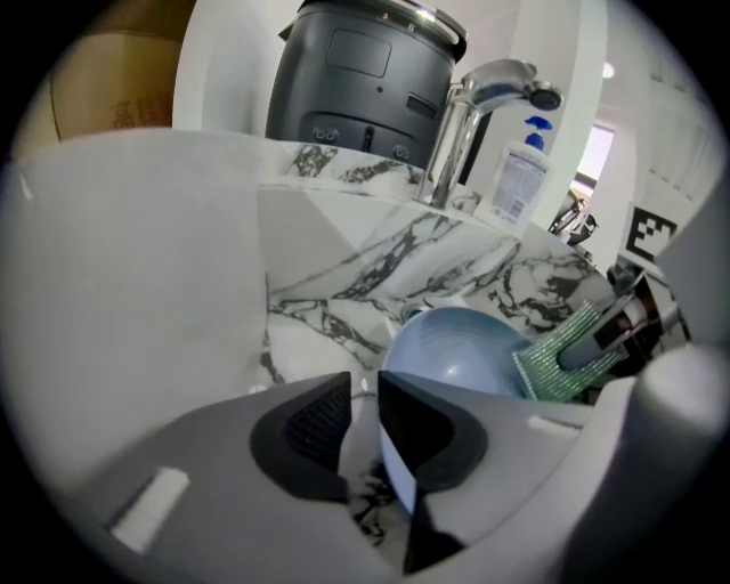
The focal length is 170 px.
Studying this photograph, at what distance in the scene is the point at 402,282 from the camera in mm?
232

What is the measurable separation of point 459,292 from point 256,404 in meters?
0.311

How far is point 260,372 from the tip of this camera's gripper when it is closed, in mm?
108

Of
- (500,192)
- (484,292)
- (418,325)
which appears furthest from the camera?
(484,292)

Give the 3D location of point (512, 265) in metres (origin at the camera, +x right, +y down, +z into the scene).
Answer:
(0.271, -0.046, 0.263)

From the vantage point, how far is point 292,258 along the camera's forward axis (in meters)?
0.169

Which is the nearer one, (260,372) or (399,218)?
(260,372)

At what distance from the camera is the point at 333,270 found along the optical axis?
193mm

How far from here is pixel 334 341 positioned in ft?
0.576

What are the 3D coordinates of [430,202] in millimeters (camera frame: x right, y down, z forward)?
(78, -109, 192)

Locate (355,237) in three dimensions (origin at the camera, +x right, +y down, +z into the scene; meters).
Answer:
(-0.013, -0.054, 0.171)

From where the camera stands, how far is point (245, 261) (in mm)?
116

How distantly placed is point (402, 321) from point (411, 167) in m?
0.209

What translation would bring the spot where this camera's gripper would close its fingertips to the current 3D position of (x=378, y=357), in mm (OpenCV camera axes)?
(3, 18, 61)

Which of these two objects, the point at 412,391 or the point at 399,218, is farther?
the point at 399,218

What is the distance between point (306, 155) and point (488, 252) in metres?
0.287

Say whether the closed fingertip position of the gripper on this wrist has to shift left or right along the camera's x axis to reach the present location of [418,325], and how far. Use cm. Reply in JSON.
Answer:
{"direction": "right", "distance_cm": 4.6}

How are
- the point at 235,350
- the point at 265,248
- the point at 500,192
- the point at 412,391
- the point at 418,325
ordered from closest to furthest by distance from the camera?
1. the point at 412,391
2. the point at 235,350
3. the point at 265,248
4. the point at 418,325
5. the point at 500,192

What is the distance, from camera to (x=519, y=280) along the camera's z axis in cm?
25.1

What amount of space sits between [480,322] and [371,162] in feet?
0.843

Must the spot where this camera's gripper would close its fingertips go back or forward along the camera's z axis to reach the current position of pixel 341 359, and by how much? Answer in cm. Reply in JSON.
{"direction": "forward", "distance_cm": 5.1}

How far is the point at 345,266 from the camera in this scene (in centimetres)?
19.3

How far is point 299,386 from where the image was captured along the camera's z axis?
76 mm

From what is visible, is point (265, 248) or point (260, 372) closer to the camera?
point (260, 372)

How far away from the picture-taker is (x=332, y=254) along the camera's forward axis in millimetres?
178

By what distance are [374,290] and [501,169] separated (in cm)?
27.1

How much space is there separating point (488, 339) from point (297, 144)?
0.350m
